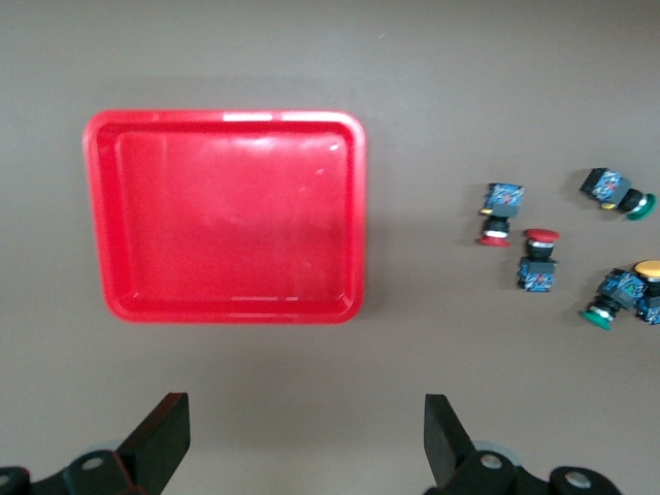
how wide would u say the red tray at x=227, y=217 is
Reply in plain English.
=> In reality, the red tray at x=227, y=217 is 0.335 m wide.
